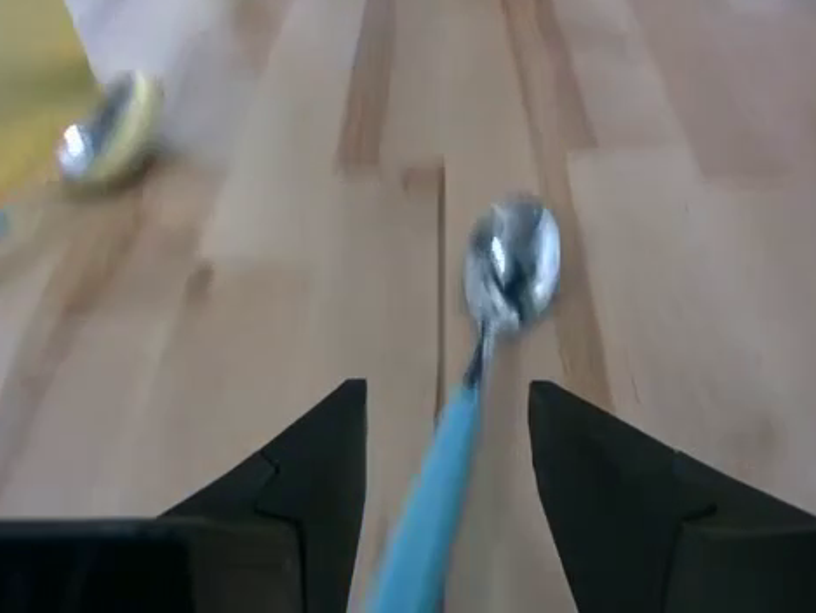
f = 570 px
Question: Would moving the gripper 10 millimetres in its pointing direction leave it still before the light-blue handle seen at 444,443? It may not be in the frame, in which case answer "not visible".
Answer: Yes.

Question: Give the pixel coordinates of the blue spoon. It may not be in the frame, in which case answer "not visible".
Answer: 512,263

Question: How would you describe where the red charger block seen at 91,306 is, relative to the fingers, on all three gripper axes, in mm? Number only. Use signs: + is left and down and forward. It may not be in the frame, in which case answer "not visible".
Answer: not visible

